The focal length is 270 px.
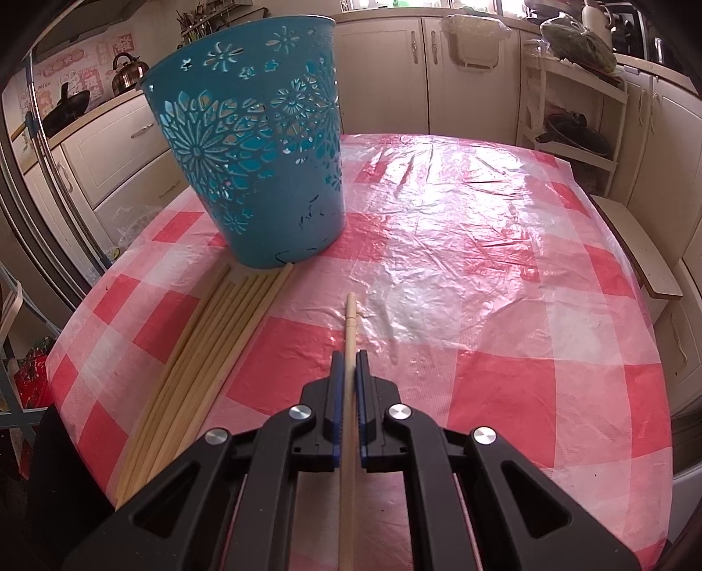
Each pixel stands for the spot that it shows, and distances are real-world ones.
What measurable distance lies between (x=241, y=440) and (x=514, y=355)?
5.03 inches

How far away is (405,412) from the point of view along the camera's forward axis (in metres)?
0.080

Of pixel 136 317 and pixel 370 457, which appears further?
pixel 136 317

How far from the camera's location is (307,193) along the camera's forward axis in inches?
6.23

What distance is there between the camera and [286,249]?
7.09 inches

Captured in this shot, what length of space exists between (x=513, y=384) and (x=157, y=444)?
19.1 cm

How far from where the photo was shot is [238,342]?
15.0 cm

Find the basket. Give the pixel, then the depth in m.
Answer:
[259, 149], 0.122 m

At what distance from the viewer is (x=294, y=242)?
178 mm

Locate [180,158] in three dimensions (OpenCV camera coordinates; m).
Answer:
(-0.104, -0.083, 0.125)

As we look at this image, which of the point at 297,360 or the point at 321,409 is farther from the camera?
the point at 297,360

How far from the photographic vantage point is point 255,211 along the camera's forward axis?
0.499ft

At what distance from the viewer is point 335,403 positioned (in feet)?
0.282

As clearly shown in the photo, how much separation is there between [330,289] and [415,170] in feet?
0.600

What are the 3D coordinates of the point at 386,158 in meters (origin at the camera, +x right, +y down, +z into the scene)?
(0.042, -0.163, 0.295)

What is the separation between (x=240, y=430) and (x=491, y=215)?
23.2 centimetres

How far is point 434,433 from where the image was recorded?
0.228 ft

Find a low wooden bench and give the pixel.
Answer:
[636, 250]

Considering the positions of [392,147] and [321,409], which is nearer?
[321,409]

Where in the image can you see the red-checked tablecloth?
(504,272)
